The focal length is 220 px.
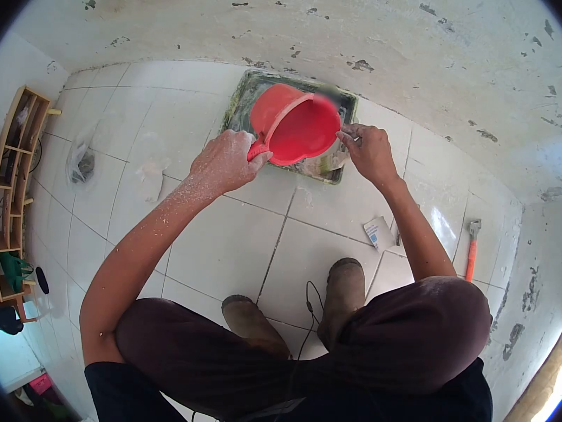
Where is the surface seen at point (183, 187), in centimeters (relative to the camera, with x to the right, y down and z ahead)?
(-13.3, -3.2, 27.2)

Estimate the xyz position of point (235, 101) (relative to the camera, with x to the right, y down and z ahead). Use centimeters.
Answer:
(-13.0, -30.8, 54.2)

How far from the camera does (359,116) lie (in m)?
0.594

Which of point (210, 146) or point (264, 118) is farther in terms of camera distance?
point (264, 118)

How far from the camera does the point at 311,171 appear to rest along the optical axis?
1.876ft

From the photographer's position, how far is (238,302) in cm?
53.3

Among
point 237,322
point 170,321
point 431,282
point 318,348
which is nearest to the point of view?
point 431,282

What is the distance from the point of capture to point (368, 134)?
0.321 m

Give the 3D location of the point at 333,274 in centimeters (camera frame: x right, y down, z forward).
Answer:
(13.7, 16.6, 54.1)

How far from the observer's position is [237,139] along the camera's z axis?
289 millimetres

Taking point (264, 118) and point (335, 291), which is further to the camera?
point (335, 291)

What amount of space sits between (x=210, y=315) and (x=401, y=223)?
572mm

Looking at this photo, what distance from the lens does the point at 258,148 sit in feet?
1.141

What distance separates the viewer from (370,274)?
572 millimetres

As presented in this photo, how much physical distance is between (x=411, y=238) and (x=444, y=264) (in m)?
0.079

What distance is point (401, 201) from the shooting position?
311 mm

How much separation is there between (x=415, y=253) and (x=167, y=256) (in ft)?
2.138

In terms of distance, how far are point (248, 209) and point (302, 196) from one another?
15.3 cm

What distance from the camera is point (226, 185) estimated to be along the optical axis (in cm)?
29.4

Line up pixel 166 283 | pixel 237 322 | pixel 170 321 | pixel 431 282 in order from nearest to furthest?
pixel 431 282, pixel 170 321, pixel 237 322, pixel 166 283

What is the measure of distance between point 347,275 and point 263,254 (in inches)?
9.14

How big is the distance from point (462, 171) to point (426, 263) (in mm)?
544

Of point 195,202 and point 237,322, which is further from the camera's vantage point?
point 237,322
